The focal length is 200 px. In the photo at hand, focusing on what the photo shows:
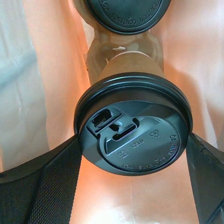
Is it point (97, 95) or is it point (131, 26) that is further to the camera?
point (131, 26)

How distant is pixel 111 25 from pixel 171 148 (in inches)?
4.58

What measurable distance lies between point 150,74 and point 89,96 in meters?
0.042

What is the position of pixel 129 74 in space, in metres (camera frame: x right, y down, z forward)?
(0.011, -0.025, 0.130)

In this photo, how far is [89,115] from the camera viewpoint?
0.128 m

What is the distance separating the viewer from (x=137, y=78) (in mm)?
127

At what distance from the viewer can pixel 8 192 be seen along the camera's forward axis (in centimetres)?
6.3

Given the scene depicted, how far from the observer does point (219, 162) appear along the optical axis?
0.279ft

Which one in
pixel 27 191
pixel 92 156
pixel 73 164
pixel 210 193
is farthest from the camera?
pixel 92 156

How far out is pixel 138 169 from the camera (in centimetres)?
15.8

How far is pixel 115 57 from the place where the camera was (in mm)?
201

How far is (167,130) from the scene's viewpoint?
134 mm

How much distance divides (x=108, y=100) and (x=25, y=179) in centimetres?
6.6

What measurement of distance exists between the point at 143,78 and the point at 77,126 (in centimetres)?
5.5

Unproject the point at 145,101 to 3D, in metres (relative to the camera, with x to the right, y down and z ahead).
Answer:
(0.020, -0.006, 0.120)

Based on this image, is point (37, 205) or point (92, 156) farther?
point (92, 156)

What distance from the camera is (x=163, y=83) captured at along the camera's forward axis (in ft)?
0.419
